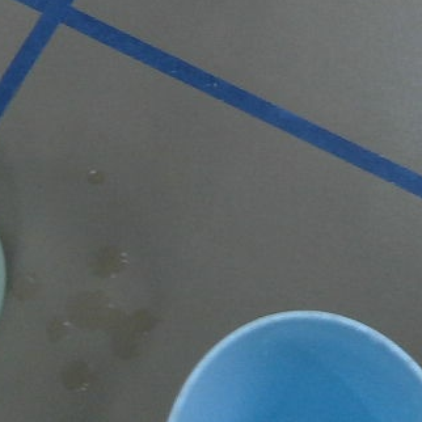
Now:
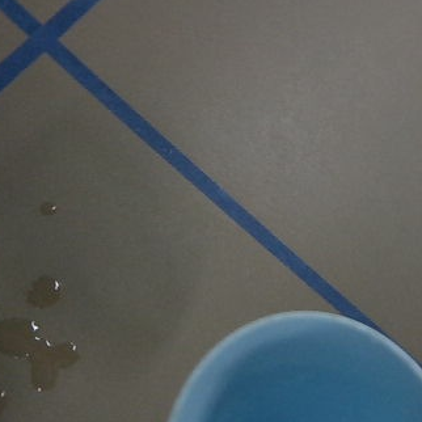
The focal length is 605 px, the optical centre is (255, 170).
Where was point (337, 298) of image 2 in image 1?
out of view
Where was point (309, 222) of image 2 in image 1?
out of view
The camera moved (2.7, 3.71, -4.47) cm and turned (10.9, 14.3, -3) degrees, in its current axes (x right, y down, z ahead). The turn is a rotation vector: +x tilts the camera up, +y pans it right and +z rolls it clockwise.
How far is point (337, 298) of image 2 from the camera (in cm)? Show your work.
Same point in image 1: out of view, so can't triangulate
Depth ≈ 35.9 cm
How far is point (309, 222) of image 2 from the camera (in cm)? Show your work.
Same point in image 1: out of view, so can't triangulate
Depth ≈ 36.5 cm
